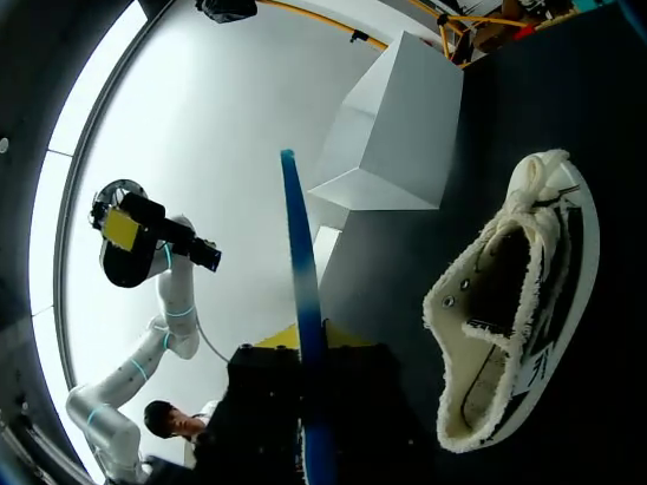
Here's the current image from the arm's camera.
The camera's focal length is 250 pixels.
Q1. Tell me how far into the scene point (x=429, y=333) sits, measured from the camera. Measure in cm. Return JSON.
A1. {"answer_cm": 27.5}

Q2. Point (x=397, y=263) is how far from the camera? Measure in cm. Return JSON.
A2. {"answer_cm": 40.2}

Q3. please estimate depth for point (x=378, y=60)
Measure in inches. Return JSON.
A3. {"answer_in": 16.2}

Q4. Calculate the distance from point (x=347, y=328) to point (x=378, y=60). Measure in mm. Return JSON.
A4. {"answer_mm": 564}

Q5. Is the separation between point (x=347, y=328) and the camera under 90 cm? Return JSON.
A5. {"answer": true}

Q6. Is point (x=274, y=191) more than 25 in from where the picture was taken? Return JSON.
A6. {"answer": true}

